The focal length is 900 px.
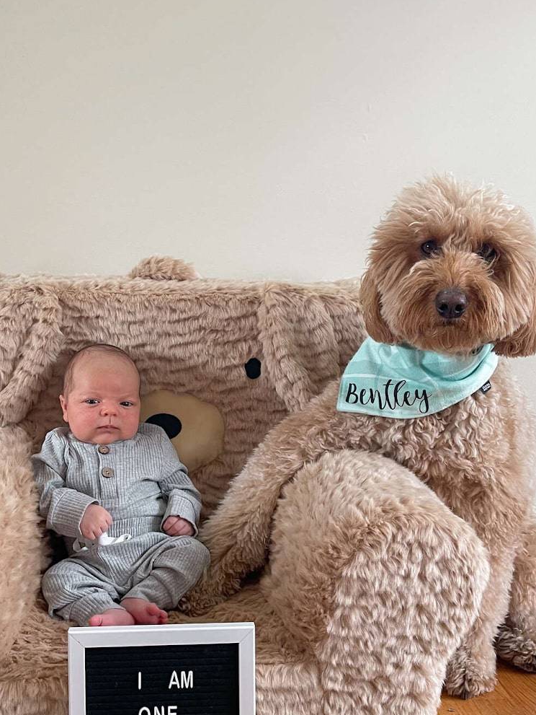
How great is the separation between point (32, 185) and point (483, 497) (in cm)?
123

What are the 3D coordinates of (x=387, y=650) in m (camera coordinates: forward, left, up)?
(1.41, -0.19, -0.46)

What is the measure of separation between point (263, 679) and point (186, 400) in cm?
72

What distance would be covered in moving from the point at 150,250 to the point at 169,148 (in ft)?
0.78

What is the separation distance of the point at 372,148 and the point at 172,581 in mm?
1116

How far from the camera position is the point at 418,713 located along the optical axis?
144cm

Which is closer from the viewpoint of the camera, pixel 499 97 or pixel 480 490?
pixel 480 490

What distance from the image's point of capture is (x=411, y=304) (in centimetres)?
153

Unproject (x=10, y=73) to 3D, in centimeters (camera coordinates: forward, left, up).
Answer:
(207, 59, 65)

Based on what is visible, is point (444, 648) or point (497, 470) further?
point (497, 470)

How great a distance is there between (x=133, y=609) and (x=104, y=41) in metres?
1.27

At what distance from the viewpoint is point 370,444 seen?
5.62ft

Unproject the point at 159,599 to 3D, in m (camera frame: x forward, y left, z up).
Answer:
(1.67, 0.20, -0.45)

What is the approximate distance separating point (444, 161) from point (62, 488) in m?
1.17

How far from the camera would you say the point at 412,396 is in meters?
1.67

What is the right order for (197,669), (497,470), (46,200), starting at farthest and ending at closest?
1. (46,200)
2. (497,470)
3. (197,669)

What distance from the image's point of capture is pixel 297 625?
1482mm

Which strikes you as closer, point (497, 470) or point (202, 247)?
point (497, 470)

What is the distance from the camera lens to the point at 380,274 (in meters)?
1.60

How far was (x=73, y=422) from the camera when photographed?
6.01ft

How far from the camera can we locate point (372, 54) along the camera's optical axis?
2.14 meters

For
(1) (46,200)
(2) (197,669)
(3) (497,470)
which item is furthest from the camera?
(1) (46,200)

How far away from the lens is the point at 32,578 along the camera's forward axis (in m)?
1.68
